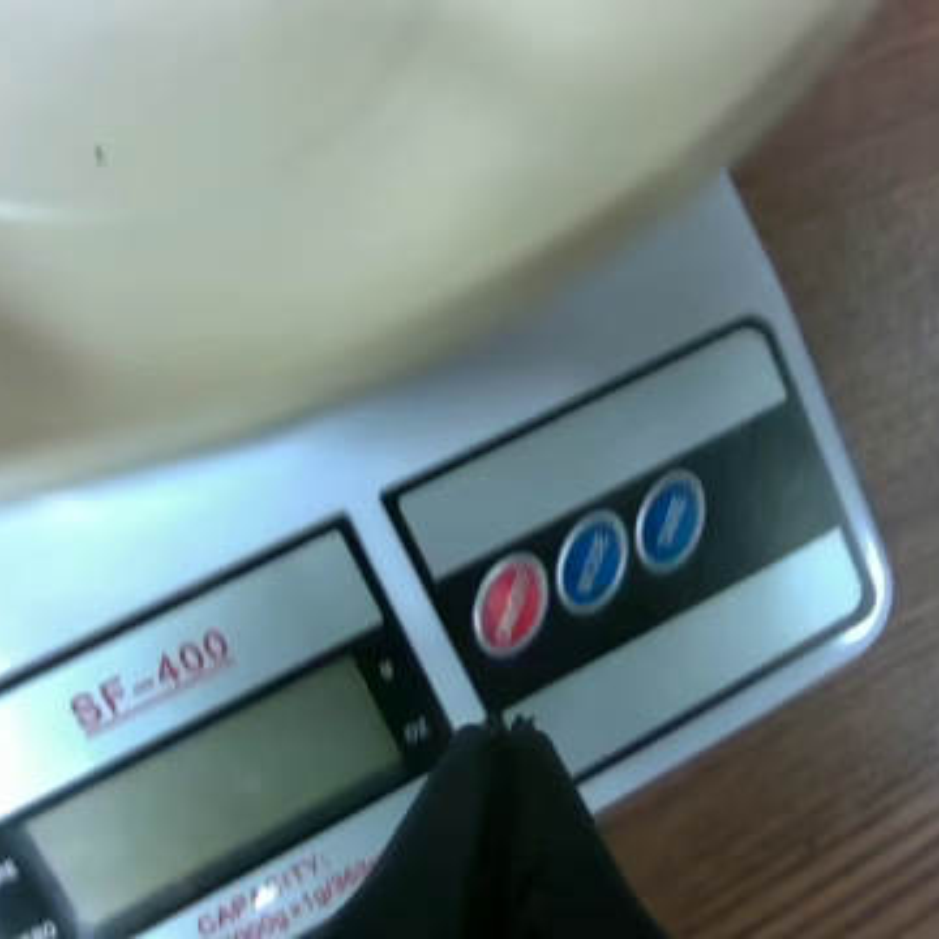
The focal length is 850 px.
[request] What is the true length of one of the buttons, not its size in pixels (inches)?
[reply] Probably 0.6 in.
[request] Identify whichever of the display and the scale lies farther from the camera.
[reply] Probably the scale.
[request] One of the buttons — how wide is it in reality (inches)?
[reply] Close to 0.4 in.
